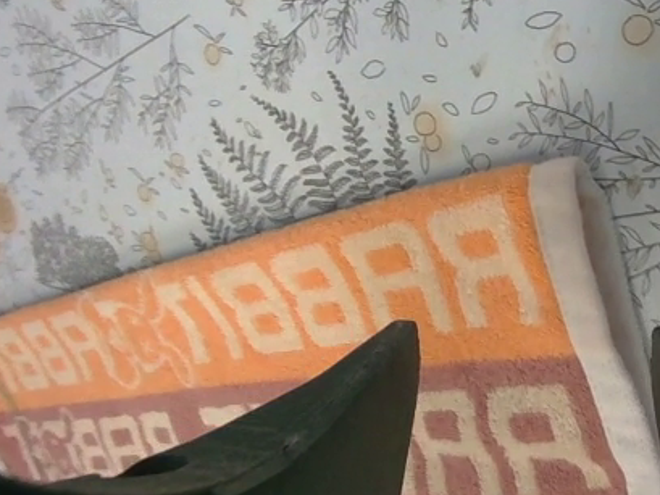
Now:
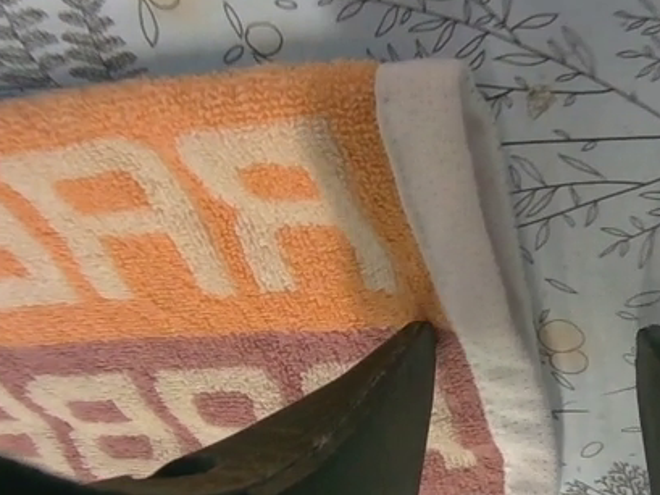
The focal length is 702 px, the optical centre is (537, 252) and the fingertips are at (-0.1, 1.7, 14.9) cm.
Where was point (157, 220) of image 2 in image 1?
[415, 277]
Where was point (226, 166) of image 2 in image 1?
[451, 235]
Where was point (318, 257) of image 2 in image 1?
[498, 300]
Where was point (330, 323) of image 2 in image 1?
[504, 352]
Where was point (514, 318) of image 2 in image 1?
[614, 339]
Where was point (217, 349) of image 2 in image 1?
[440, 375]
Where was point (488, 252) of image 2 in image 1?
[592, 281]
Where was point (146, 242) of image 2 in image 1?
[407, 294]
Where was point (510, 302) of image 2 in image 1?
[611, 325]
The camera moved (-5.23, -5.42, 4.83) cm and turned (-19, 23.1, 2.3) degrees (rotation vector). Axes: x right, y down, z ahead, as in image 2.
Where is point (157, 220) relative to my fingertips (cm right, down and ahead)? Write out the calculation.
Match in image 1: (415, 277)
Lens distortion: small
Corrected for the turn = (415, 277) rotated by (19, -23.1, -2.3) degrees = (60, 30)
Shift in y = 30 - 220 = -190 px
Pixels from centre = 30 - 252 = -222 px
Depth = (focal length * move down - pixels from centre * move ahead) / shift = (702 * (-5.42) - (-222) * 4.83) / (-190) = (-3804.84 - (-1072.26)) / (-190) = -2732.58 / (-190) = 14.4 cm
Right of the camera = (x - centre x) * depth / focal length = (157 - 537) * 14.4 / 702 = -7.8 cm
Down from the camera = (y - centre y) * depth / focal length = (220 - 252) * 14.4 / 702 = -0.7 cm
From the fingertips = (right, down, depth) - fingertips = (-7.8, -0.7, 14.4) - (-0.1, 1.7, 14.9) = (-7.7, -2.4, -0.5) cm
Between the fingers? no
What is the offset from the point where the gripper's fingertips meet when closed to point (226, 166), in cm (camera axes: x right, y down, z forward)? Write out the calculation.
Match in image 1: (451, 235)
Lens distortion: small
Corrected for the turn = (451, 235) rotated by (19, -23.1, -2.3) degrees = (102, -24)
Shift in y = -24 - 166 = -190 px
Pixels from centre = -24 - 252 = -276 px
Depth = (focal length * move down - pixels from centre * move ahead) / shift = (702 * (-5.42) - (-276) * 4.83) / (-190) = (-3804.84 - (-1333.08)) / (-190) = -2471.76 / (-190) = 13.0 cm
Right of the camera = (x - centre x) * depth / focal length = (226 - 537) * 13.0 / 702 = -5.8 cm
Down from the camera = (y - centre y) * depth / focal length = (166 - 252) * 13.0 / 702 = -1.6 cm
From the fingertips = (right, down, depth) - fingertips = (-5.8, -1.6, 13.0) - (-0.1, 1.7, 14.9) = (-5.7, -3.3, -1.9) cm
Between the fingers? no
